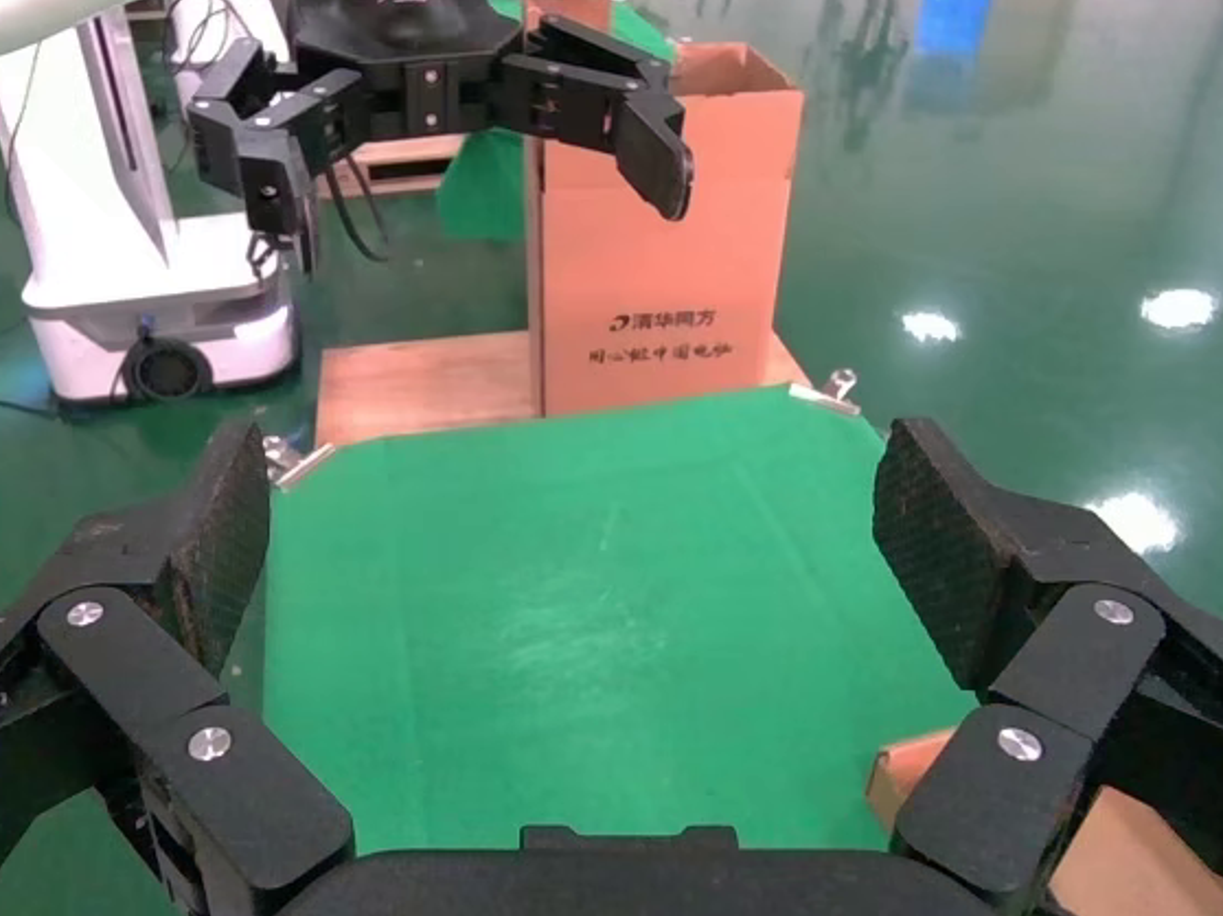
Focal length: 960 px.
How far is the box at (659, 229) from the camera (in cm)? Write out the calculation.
Physical span ≈ 45.2 cm
Edges: (529, 229), (785, 229)
Span in pixels = 785 - 529 = 256 px
Distance = focal length · physical span / span in pixels = 960 · 45.2 / 256 = 169.5 cm
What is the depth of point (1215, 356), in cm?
222.2
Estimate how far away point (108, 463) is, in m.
2.190
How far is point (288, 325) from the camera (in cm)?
236.9
